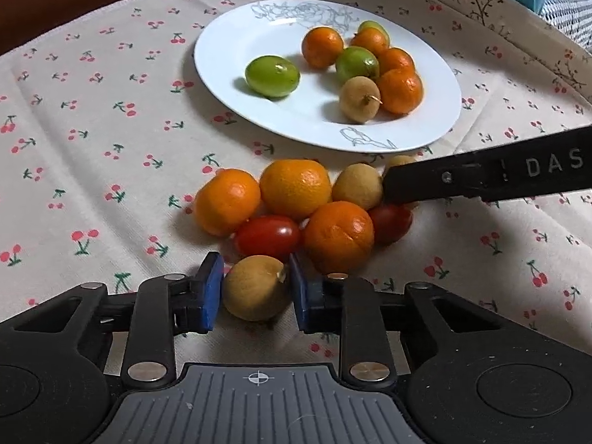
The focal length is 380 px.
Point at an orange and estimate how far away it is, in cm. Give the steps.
Position in the image: (297, 188)
Edges: (260, 190), (331, 190)
Apparent size = 331 - 260 = 71 px
True size ≈ 3.4 cm
Depth = focal length · true size / apparent size = 380 · 3.4 / 71 = 18.2 cm
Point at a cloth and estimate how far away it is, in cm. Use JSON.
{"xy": [59, 167], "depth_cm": 20.2}
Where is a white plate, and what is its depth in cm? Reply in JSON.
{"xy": [243, 34], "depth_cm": 29.4}
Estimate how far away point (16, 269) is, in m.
0.158
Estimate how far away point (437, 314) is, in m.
0.077
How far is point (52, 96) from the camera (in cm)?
24.2
